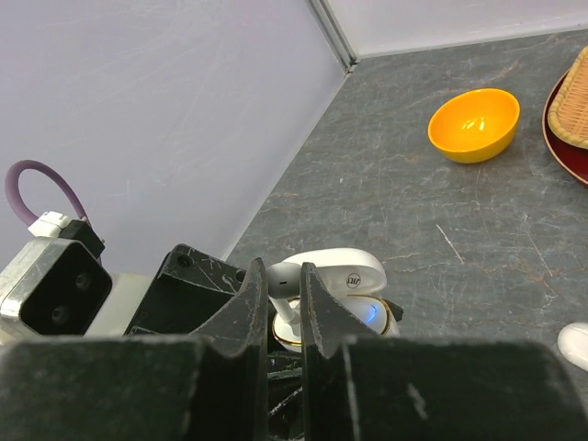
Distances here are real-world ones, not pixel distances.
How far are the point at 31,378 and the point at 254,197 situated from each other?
77.0 centimetres

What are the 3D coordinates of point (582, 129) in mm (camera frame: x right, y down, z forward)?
(339, -108, 416)

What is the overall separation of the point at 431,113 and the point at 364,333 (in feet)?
1.970

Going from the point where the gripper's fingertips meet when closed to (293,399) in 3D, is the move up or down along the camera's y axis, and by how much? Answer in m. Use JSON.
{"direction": "down", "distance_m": 0.065}

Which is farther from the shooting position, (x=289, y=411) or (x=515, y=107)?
(x=515, y=107)

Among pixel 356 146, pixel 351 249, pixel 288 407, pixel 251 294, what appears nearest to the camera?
pixel 251 294

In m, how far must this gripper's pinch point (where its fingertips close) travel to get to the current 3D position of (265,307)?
0.053

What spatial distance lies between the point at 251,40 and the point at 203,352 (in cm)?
77.3

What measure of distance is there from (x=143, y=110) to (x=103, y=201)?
167mm

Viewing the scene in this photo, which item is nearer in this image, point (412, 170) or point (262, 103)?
point (412, 170)

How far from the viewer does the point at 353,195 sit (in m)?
0.598

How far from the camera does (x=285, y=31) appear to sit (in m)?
0.756

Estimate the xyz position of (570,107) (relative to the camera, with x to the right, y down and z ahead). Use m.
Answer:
(0.341, -0.139, 0.436)

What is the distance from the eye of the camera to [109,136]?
0.578 meters

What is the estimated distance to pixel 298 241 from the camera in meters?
0.611

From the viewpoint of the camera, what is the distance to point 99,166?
0.579 metres

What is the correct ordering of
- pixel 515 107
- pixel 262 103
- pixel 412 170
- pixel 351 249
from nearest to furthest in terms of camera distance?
pixel 351 249
pixel 515 107
pixel 412 170
pixel 262 103

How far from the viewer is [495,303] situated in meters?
0.390

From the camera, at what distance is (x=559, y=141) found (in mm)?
430

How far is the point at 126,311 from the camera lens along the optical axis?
0.188 meters

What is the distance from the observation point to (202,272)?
0.626 feet

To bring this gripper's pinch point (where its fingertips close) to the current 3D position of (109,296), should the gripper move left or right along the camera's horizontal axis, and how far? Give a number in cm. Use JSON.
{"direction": "left", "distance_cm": 9.5}

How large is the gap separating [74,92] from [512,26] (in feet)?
2.347

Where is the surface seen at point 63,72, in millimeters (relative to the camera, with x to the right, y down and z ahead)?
(-334, -218, 519)

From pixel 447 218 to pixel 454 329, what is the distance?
0.150 m

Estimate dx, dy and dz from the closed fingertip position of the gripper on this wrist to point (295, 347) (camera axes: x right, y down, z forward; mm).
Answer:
(3, 40, 23)

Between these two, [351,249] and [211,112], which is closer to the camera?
[351,249]
